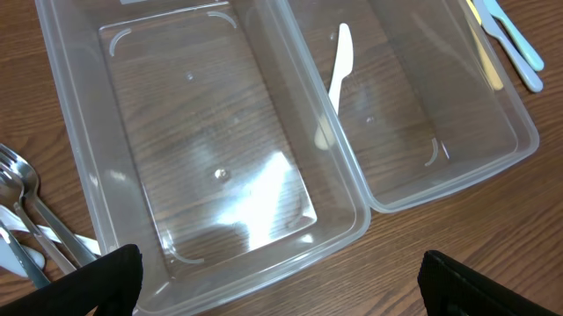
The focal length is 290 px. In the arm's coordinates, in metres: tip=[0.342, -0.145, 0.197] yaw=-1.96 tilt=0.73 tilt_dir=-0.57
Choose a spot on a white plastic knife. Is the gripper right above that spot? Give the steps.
White plastic knife: pixel (325, 140)
Where the gripper would land: (249, 242)
Offset right in the picture ~ 0.054 m
Offset up in the picture ~ 0.084 m
Picture right, in the arm's axes = (cos(yaw), sin(yaw)) = (cos(-1.96), sin(-1.96)) = (-0.379, -0.925)
Picture up, in the arm's axes = (-sin(yaw), cos(yaw)) = (0.925, -0.379)
Move = offset right * picture right + offset up * picture up = 0.054 * (-0.379, -0.925) + 0.084 * (0.925, -0.379) = (0.057, -0.082) m
Goal = tip + move = (0.342, -0.145) + (0.057, -0.082) = (0.399, -0.227) m
Length of the move = sqrt(0.057**2 + (-0.082)**2) = 0.100 m
Lined up (within 0.02 m)? 0.100 >= 0.02, so no
